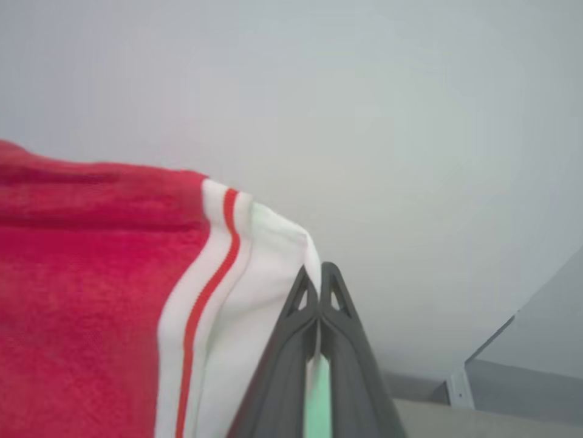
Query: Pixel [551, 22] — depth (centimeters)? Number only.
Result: 17.8
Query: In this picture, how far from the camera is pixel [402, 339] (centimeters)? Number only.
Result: 38.4
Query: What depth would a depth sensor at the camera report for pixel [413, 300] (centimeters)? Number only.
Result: 34.1
